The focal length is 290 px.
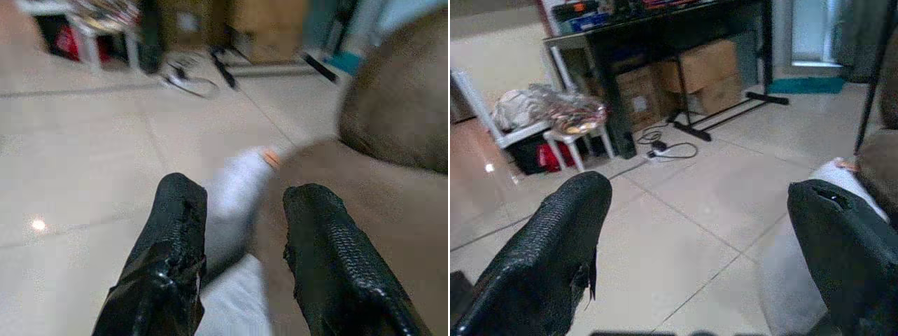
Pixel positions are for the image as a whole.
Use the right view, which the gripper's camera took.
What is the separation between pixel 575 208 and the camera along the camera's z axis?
0.241 feet

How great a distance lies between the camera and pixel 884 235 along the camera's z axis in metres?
0.064

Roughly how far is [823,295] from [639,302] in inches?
33.74

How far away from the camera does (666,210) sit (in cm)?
117.2

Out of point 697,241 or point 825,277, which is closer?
point 825,277

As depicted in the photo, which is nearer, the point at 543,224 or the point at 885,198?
the point at 543,224

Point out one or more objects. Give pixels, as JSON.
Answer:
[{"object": "cardboard boxes", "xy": [709, 66]}]

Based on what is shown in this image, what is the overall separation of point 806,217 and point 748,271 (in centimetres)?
84.5

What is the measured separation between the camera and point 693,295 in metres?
0.832

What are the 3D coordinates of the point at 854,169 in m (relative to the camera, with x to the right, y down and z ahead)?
(0.397, 0.006, 0.643)

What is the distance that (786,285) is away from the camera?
0.641 meters

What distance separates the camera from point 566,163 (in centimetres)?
166.6

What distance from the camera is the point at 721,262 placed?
0.906 m

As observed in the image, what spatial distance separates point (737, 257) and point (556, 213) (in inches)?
35.86

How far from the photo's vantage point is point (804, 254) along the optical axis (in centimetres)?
9.3

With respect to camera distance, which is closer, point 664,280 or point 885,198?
point 885,198

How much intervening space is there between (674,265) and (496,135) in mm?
1263

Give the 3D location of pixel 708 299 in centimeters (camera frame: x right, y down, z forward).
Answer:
(8.6, 37.8, 81.0)
